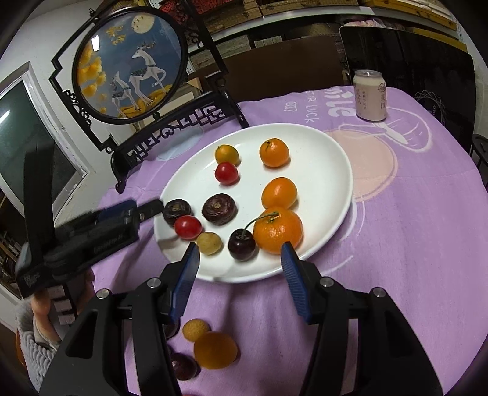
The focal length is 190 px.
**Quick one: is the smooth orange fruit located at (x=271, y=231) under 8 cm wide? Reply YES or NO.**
YES.

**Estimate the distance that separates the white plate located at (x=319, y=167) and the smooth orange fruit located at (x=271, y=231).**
12 cm.

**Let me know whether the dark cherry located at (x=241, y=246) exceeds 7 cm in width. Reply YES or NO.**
NO.

